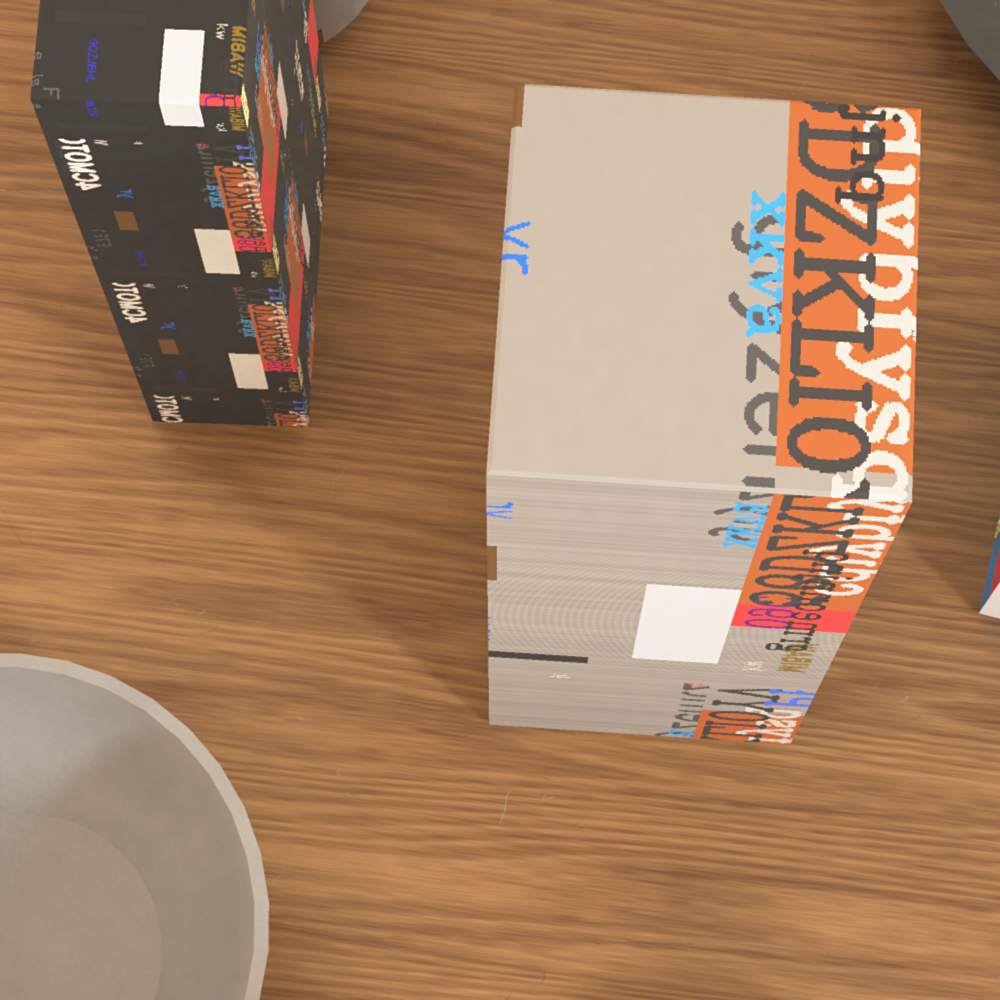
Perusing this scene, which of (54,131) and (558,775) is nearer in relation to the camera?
(54,131)

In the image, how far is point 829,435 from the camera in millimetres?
439

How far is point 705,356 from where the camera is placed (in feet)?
1.452

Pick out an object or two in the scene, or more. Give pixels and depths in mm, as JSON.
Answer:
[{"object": "box", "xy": [195, 190], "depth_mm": 508}]

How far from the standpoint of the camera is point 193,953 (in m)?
0.593

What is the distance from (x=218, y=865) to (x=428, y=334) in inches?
5.63

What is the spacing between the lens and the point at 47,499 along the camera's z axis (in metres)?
0.636

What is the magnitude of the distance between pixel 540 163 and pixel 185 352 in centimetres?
16.3

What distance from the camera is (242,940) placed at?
57.6 centimetres

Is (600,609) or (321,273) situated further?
(321,273)

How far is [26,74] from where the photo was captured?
0.669m

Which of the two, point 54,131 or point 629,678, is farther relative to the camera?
point 629,678

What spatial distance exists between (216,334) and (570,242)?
0.153 metres

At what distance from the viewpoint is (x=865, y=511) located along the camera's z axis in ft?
1.451

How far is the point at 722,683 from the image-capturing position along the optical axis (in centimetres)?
56.5

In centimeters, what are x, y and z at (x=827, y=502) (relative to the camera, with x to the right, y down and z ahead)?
(5.4, 0.0, 43.9)

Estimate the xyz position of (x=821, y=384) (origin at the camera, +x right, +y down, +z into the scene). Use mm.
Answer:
(53, -19, 441)

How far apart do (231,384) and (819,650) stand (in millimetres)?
160
